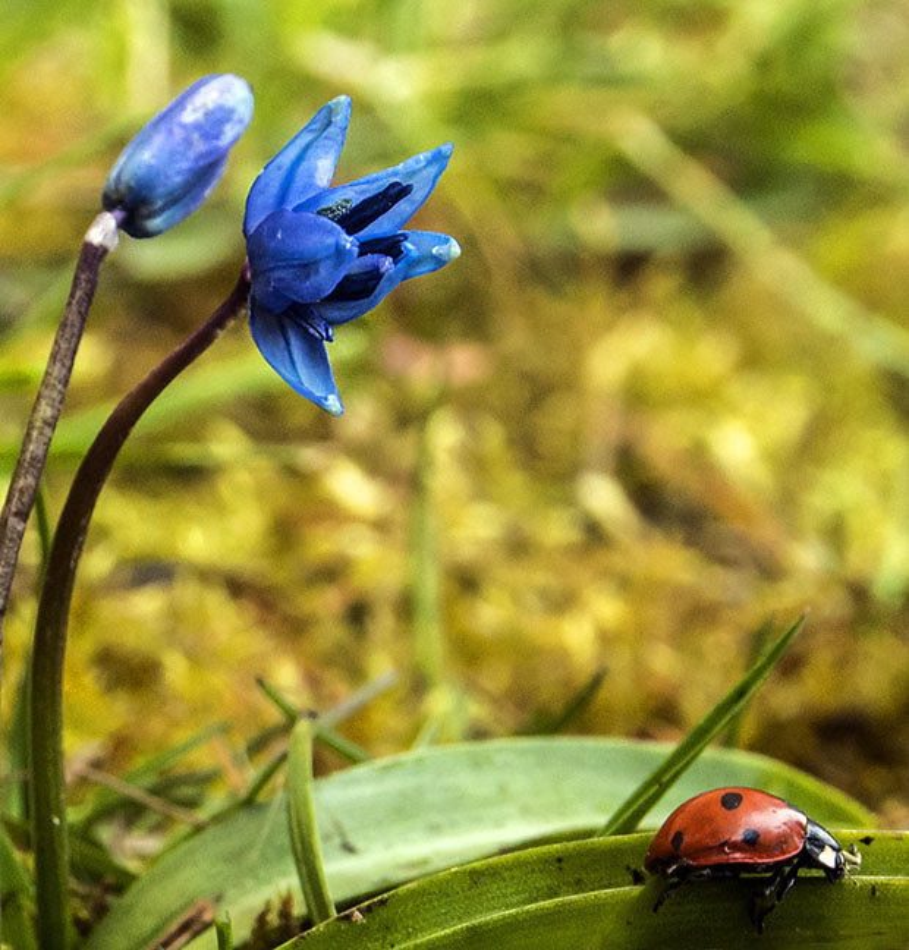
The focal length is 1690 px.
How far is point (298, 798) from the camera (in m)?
0.068
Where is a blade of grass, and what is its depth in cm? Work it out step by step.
Pixel: (697, 741)
Endpoints: (612, 831), (802, 615)
Size in the image = √((802 - 612)² + (831 - 615)²) = 288 px
True size ≈ 1.1 cm
Distance = focal length × true size / size in the image = 1690 × 1.1 / 288 = 6.5 cm
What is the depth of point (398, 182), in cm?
5.9
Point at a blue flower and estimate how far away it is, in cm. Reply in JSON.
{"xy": [332, 248], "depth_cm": 5.7}
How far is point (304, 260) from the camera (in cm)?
5.7
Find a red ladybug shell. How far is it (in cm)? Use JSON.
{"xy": [727, 831], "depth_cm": 6.1}
